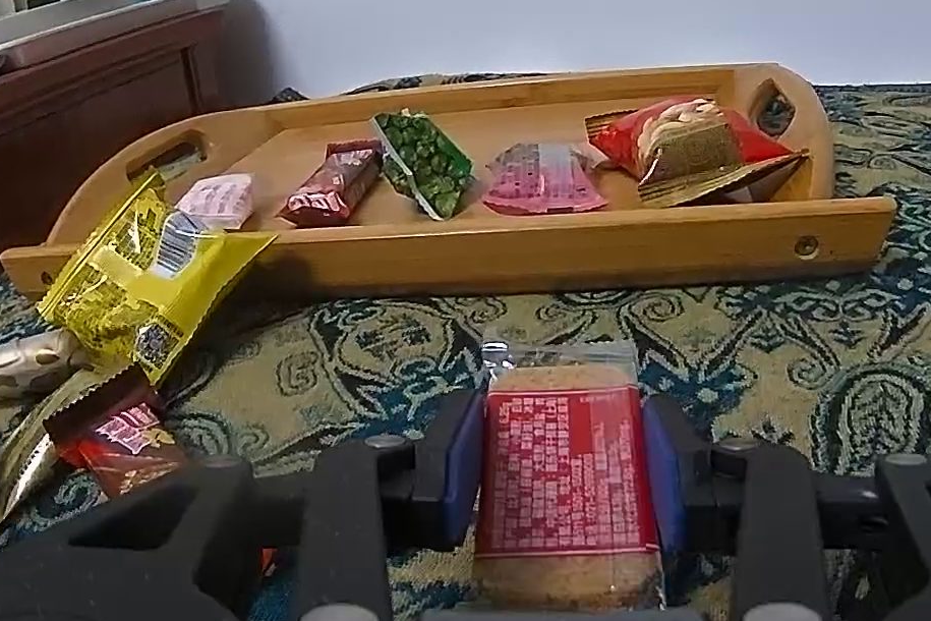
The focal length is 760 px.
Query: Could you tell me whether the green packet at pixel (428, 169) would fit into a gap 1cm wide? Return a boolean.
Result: False
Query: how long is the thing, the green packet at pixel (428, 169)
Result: 51mm.
